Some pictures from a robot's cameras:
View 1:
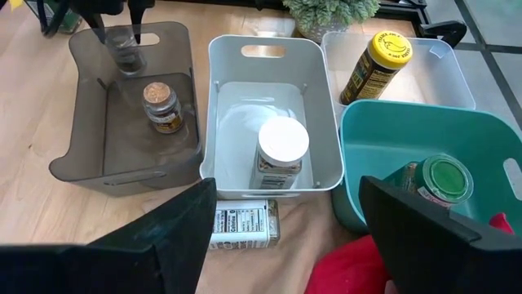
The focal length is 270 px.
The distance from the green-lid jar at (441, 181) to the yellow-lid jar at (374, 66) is 15 centimeters.
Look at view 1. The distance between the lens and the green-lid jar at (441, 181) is 23 centimeters.
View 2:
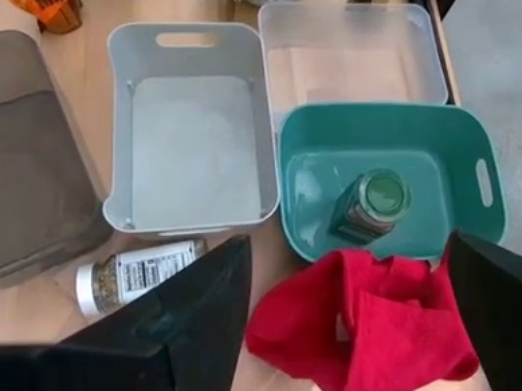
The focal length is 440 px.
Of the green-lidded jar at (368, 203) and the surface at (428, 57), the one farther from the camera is the surface at (428, 57).
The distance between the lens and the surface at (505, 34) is 153 centimeters.
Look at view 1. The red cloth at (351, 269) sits 26 centimeters from the camera.
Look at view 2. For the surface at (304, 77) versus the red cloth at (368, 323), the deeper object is the surface at (304, 77).
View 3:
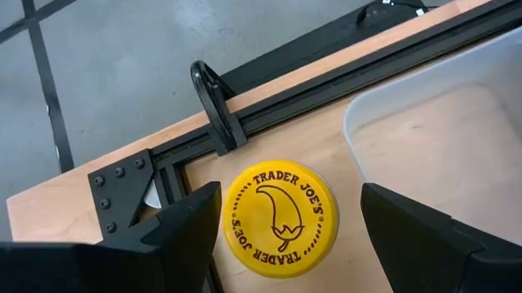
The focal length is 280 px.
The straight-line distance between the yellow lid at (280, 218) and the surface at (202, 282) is 4 centimeters.
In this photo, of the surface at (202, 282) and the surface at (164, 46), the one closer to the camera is the surface at (202, 282).
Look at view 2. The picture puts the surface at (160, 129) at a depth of 46 centimeters.
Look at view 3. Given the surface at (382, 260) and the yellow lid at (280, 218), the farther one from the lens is the yellow lid at (280, 218).
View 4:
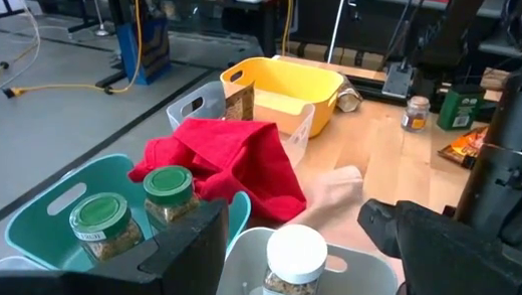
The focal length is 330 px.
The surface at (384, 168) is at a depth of 52 centimeters.
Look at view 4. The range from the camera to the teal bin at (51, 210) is 36 centimeters.
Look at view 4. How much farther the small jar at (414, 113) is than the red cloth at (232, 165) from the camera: 25 centimeters.
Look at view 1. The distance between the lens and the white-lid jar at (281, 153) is 23 centimeters.
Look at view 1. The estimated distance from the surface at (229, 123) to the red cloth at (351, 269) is 23 centimeters.
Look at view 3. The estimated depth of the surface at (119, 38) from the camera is 126 centimeters.
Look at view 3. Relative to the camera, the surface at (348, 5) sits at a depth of 107 centimeters.
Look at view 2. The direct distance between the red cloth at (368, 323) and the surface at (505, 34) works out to 163 centimeters.
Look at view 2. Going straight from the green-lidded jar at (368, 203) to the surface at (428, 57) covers 22 centimeters.
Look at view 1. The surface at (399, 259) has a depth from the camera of 8 centimeters.
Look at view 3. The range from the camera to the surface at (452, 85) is 20 centimeters.
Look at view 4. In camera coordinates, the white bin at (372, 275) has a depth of 27 centimeters.
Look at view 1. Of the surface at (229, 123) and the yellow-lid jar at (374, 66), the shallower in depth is the yellow-lid jar at (374, 66).
